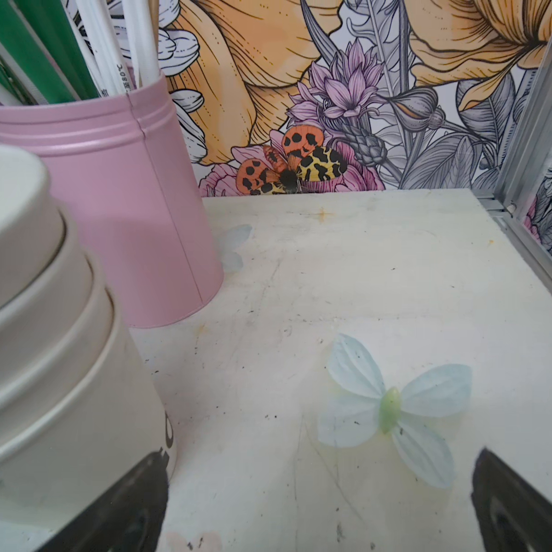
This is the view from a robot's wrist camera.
1. How far is the pink straw cup from me, looking through this camera?
A) 9.4 centimetres B) 17.0 centimetres
B)
2. Would lining up on the pink straw cup mean heading right?
A) No B) Yes
A)
3. Self-check: in my camera frame, up or down to aim at the pink straw cup?
A) up B) down
A)
